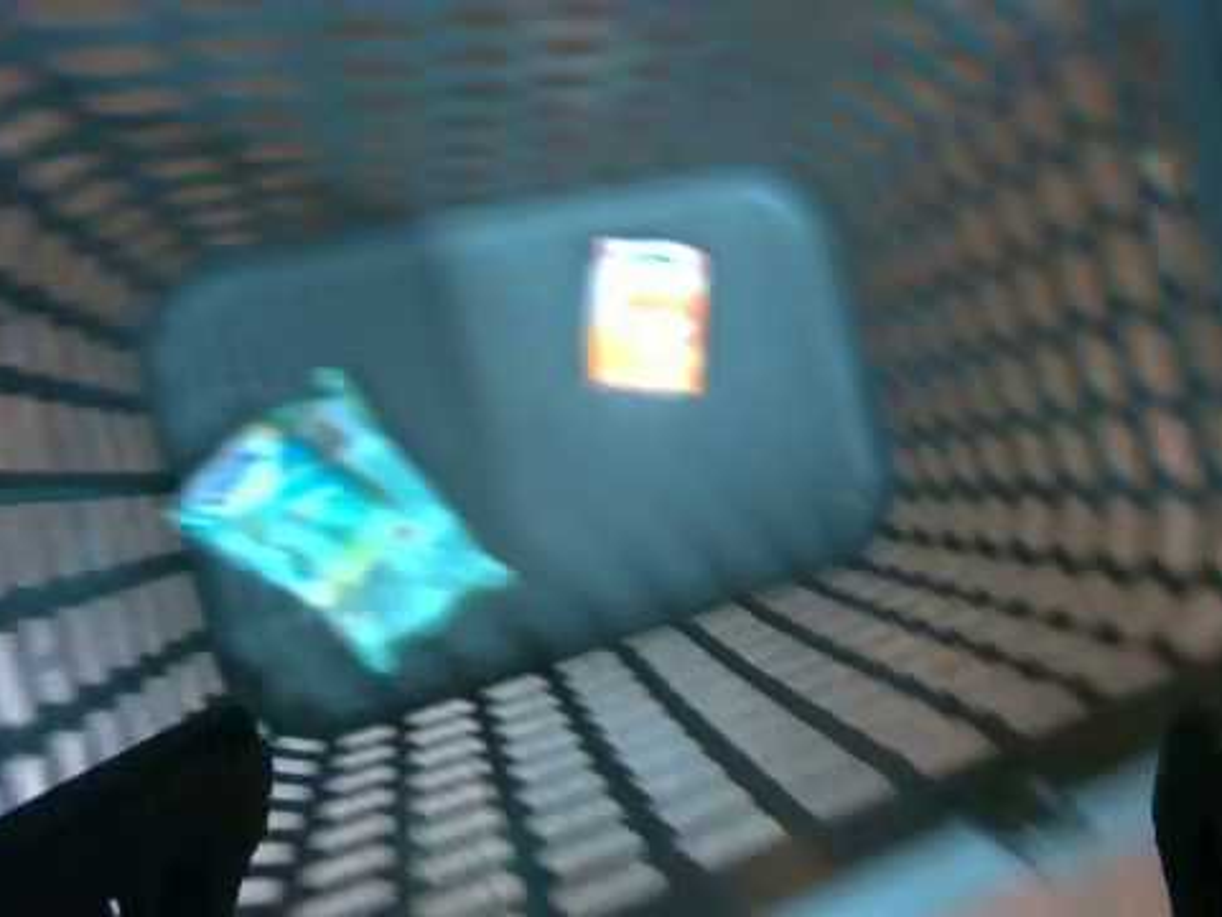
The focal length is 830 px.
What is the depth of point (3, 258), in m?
0.264
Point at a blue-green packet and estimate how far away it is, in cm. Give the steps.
Location: (327, 520)
Edges: (245, 428), (419, 638)
Span in pixels = √((419 - 245)² + (638 - 428)²) = 273 px
Physical span ≈ 12.7 cm
Depth = focal length · physical span / span in pixels = 830 · 12.7 / 273 = 38.6 cm
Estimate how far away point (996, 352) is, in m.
0.383
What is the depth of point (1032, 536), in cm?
37.3
